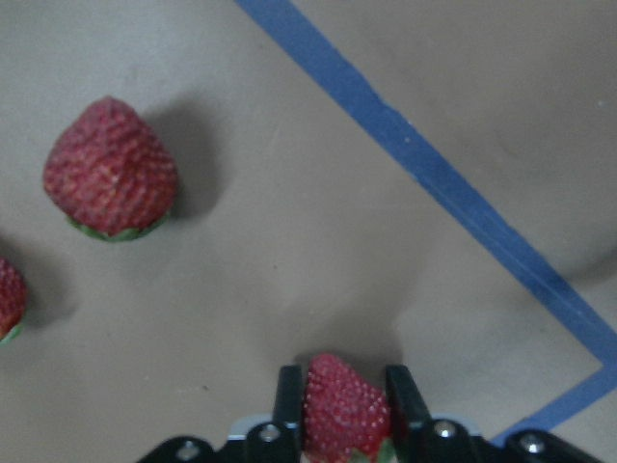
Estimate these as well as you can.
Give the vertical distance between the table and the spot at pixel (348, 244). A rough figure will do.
Around 0 millimetres.
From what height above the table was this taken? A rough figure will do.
Around 128 millimetres.
